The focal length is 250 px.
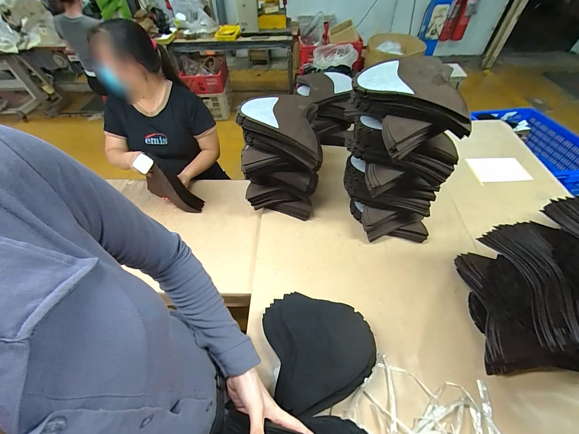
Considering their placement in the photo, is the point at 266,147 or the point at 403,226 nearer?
the point at 266,147

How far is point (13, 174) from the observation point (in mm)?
178

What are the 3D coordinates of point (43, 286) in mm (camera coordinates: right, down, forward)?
(-169, 47, 169)

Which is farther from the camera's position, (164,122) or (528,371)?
(164,122)

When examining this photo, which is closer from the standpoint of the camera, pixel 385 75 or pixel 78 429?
pixel 78 429

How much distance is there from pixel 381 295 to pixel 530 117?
4.729 feet

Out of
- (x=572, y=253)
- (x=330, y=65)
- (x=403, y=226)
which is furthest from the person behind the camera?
(x=330, y=65)

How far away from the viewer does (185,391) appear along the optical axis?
0.968ft

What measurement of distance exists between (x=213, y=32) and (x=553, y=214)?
2.172m

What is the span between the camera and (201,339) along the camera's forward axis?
0.387 meters

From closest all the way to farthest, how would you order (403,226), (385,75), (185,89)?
(385,75) < (403,226) < (185,89)

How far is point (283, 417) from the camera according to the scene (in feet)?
1.211

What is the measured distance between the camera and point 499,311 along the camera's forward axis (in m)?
0.569

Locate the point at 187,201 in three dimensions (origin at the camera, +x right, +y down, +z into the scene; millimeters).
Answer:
(-376, -56, 911)

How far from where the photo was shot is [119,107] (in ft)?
3.108

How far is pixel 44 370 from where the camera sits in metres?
0.170

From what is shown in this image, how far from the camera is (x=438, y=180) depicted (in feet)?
2.084

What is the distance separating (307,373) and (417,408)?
0.259 m

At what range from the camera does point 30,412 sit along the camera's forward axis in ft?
0.525

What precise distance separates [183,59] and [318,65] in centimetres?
119.0

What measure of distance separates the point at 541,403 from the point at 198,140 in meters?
1.296

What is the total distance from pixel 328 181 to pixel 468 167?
0.582 metres

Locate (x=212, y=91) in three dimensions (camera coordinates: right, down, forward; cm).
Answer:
(-65.1, -106.9, 210.3)
